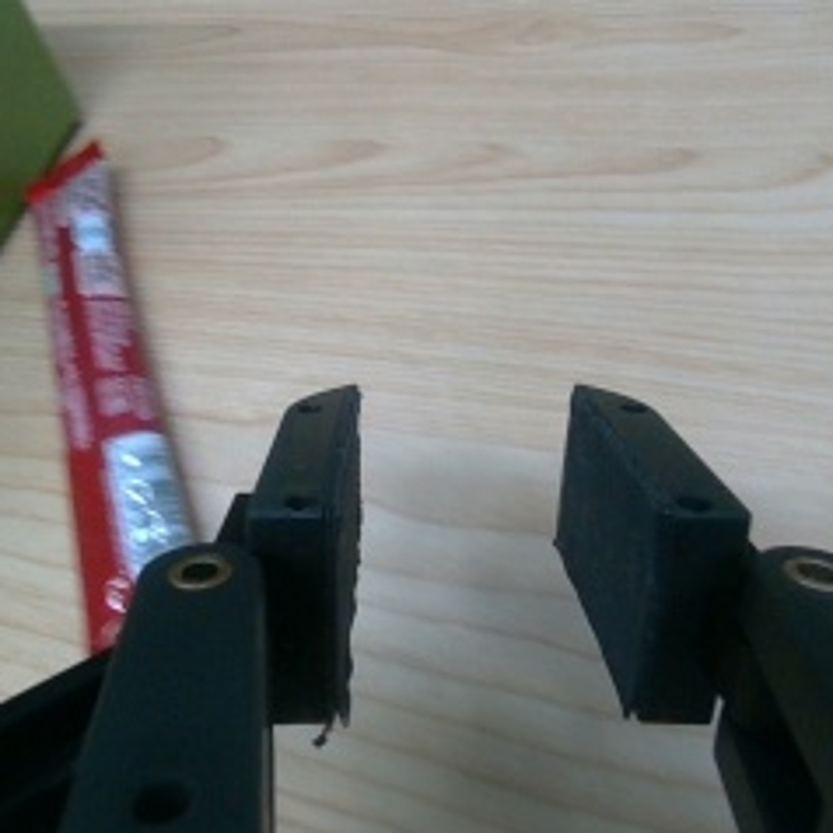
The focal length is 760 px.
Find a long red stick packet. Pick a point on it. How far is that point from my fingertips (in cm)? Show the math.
Where the fingertips would meet: pixel (447, 463), depth ≈ 11.2 cm
Long red stick packet: pixel (134, 523), depth ≈ 14.7 cm
Forward = object depth - fingertip depth = 14.7 - 11.2 = 3.5 cm
Right of the fingertips ≈ -5.8 cm
Down from the fingertips ≈ 1.4 cm
Straight-line distance = √(forward² + right² + down²) = √(3.5² + (-5.8)² + 1.4²) = 6.9 cm
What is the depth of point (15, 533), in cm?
16.3
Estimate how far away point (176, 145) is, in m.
0.234
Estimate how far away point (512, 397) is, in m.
0.164
